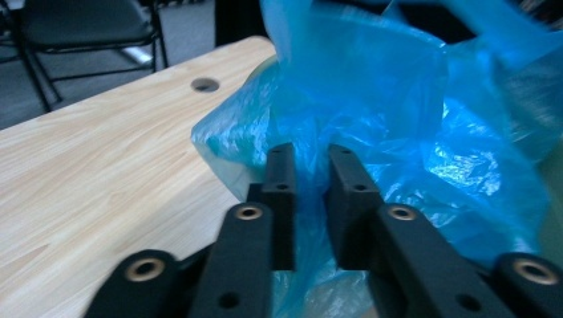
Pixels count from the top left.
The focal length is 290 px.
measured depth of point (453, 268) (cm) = 5
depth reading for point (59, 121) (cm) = 40
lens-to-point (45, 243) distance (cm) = 28
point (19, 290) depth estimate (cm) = 25
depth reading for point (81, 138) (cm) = 38
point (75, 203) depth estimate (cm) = 31
